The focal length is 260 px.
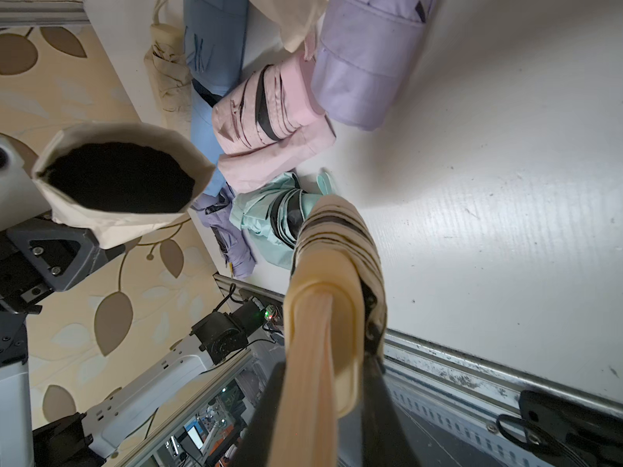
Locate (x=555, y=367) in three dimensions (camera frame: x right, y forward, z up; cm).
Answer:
(19.2, 20.3, -9.8)

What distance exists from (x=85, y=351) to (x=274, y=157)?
30.34 inches

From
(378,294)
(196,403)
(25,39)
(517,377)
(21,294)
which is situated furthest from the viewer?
(196,403)

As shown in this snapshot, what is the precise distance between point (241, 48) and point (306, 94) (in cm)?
12.1

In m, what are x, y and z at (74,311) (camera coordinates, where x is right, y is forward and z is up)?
(-0.602, 0.681, -0.185)

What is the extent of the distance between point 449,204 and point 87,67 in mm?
924

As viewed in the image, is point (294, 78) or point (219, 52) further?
point (219, 52)

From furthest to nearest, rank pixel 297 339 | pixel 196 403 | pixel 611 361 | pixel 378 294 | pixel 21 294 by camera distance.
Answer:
1. pixel 196 403
2. pixel 21 294
3. pixel 611 361
4. pixel 378 294
5. pixel 297 339

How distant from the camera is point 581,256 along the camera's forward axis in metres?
0.16

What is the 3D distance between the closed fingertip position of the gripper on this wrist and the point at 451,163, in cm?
16.8

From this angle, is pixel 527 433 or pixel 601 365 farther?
pixel 527 433

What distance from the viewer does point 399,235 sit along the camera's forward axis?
0.25m

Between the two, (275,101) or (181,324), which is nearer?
(275,101)

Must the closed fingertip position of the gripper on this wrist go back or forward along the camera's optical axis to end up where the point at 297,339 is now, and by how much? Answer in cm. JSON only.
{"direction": "back", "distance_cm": 2.5}

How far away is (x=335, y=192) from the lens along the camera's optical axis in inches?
11.26

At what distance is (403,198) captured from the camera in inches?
9.08

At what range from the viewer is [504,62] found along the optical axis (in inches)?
5.70

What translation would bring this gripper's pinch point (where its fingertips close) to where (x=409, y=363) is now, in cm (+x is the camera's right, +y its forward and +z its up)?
(12.0, 23.0, -10.2)

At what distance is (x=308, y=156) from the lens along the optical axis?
0.28 metres

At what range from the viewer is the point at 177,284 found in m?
0.83

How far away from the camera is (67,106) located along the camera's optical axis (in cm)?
66.3

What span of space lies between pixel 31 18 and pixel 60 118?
209mm

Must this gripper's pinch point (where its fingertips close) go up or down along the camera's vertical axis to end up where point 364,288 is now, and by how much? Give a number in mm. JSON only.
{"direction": "up", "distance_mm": 29}

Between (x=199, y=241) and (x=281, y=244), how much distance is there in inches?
25.22

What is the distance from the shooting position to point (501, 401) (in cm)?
24.8

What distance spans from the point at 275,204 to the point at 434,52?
0.681 ft

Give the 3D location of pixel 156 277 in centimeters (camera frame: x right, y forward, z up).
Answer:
(-46.3, 79.3, -12.2)
